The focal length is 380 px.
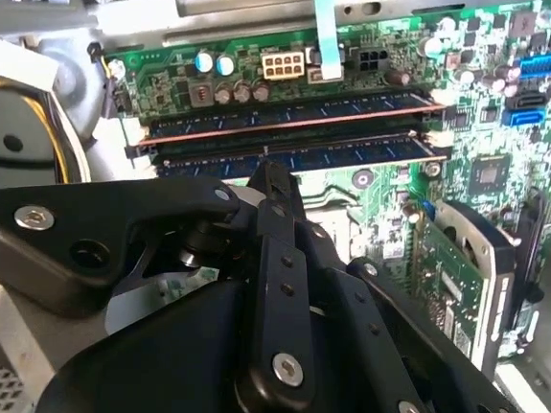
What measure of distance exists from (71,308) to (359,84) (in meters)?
0.165

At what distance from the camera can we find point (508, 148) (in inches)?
8.31

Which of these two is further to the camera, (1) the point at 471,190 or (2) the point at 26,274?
(1) the point at 471,190

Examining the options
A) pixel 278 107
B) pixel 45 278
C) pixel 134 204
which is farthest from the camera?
pixel 278 107

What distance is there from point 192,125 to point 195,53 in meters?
0.035

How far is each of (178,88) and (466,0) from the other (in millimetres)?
147

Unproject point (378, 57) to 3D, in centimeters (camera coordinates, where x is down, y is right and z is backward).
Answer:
(-6.7, 4.7, -17.1)

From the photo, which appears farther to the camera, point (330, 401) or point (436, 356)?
point (436, 356)

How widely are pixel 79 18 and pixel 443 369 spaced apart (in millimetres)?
188

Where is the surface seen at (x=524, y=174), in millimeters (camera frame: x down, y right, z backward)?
(-18, 142, -219)

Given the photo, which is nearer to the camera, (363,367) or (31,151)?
(363,367)

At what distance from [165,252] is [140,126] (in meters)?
0.093

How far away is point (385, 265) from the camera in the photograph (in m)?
0.243

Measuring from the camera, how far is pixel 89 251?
7.0 centimetres

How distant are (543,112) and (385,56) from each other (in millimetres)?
91

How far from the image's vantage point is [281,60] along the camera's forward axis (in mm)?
172

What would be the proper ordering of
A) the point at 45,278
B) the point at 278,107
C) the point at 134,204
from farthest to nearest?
the point at 278,107
the point at 134,204
the point at 45,278

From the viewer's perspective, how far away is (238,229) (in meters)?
0.107

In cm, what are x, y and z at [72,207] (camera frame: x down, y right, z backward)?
(0.0, -4.1, -7.4)

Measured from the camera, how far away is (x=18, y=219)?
0.212 ft

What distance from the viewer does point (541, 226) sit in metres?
0.234

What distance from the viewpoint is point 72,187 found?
7.9cm

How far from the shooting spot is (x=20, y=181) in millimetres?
210
